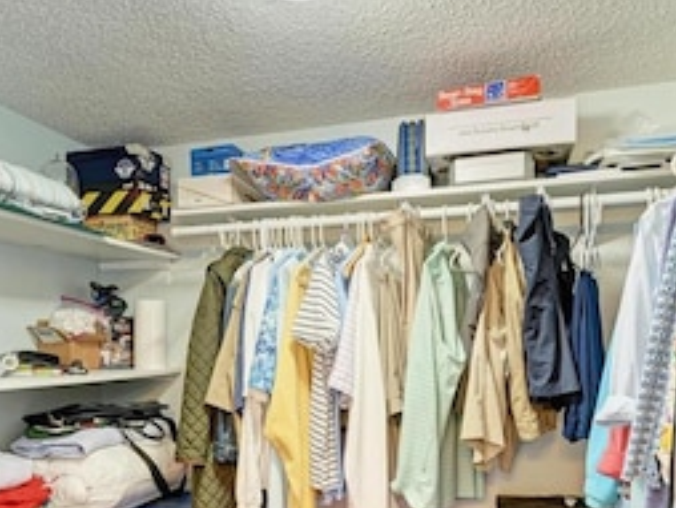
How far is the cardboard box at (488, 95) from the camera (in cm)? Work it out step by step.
Edge pixels: (435, 103), (542, 85)
Actual span: about 35.0 cm
Span in the image = sqrt((542 - 435)^2 + (103 - 85)^2) = 109 px
Focal length: about 590 px
Depth = focal length * actual span / span in the image = 590 * 35.0 / 109 = 189.4 cm
